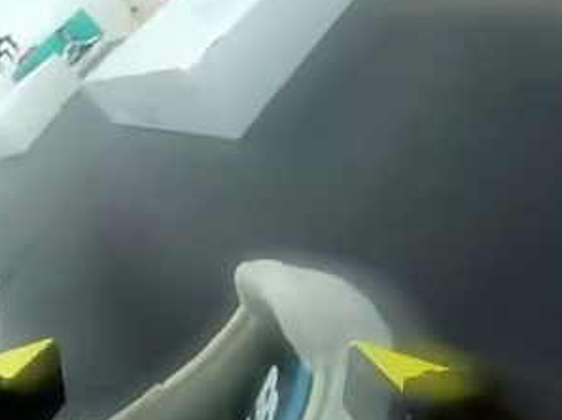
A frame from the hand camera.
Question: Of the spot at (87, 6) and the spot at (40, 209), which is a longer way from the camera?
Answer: spot at (87, 6)

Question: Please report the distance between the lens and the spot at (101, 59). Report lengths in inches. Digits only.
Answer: 48.1

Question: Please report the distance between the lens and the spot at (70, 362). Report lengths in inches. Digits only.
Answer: 13.1

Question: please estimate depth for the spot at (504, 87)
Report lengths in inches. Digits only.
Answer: 11.1

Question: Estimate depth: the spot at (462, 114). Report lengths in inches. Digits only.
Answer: 11.5

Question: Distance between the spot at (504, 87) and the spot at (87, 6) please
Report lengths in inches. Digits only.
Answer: 183.9

